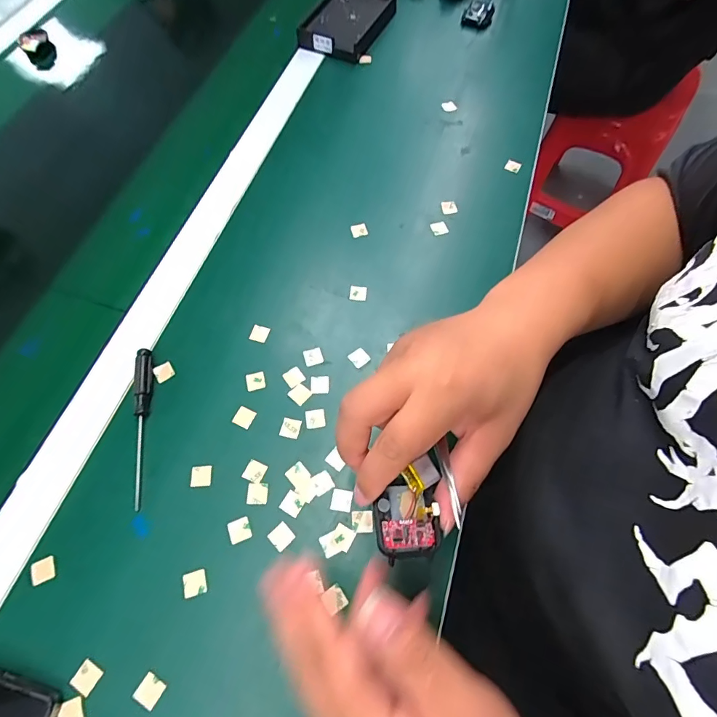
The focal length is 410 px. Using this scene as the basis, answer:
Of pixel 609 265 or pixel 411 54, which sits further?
pixel 411 54

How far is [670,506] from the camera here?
231mm

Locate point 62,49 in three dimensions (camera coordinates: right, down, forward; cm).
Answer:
(-111.0, -116.2, 154.8)

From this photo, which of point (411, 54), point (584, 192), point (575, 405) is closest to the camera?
point (575, 405)

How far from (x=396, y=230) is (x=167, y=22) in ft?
4.922

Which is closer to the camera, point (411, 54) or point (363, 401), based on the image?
point (363, 401)

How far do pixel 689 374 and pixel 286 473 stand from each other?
0.890ft

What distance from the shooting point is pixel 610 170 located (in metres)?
1.551

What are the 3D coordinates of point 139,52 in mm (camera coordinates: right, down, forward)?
(-816, -1142, 1539)

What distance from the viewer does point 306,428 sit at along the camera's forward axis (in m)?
0.343

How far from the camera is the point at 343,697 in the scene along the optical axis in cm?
18.8

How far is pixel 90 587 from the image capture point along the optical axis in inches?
11.72

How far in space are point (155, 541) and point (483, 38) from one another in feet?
2.388

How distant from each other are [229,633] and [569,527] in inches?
9.59

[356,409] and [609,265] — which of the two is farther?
[609,265]

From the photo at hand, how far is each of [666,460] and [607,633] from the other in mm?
105

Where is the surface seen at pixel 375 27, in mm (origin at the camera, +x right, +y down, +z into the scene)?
(23, -454, 566)

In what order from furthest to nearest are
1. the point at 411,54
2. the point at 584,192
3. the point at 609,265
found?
1. the point at 584,192
2. the point at 411,54
3. the point at 609,265

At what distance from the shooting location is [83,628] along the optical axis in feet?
0.938

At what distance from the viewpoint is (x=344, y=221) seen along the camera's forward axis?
0.429m

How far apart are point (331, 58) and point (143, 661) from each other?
67.7 cm

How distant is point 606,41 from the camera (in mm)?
805

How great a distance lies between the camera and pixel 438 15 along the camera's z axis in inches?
23.65
